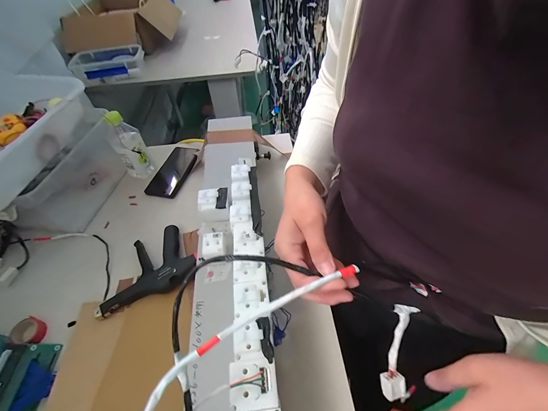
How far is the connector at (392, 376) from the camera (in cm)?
28.6
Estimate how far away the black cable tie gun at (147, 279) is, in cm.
46.7
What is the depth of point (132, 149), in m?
0.559
